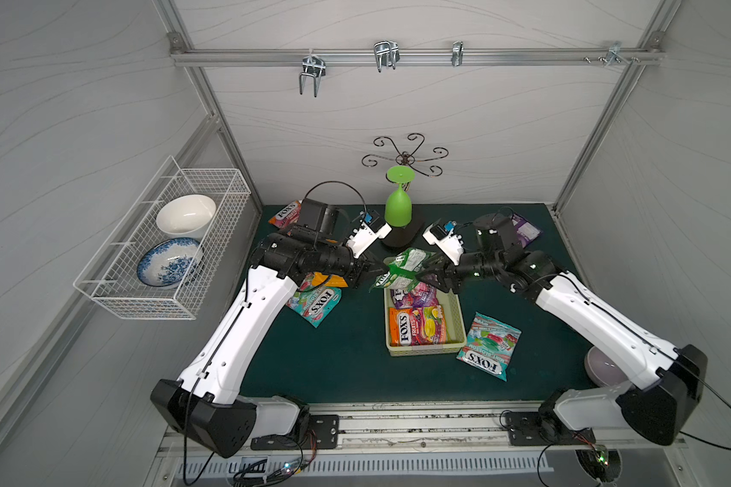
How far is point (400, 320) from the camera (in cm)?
91.4
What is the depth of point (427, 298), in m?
0.947
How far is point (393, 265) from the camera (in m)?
0.677
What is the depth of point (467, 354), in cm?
85.6
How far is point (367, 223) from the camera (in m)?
0.598
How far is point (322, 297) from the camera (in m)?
0.963
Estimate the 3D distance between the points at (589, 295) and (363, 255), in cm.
38.9
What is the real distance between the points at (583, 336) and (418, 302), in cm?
50.7
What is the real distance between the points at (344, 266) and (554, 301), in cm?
36.3
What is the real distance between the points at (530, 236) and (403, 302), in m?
0.535
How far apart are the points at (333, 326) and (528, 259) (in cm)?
62.8
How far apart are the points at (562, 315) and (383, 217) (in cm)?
58.9
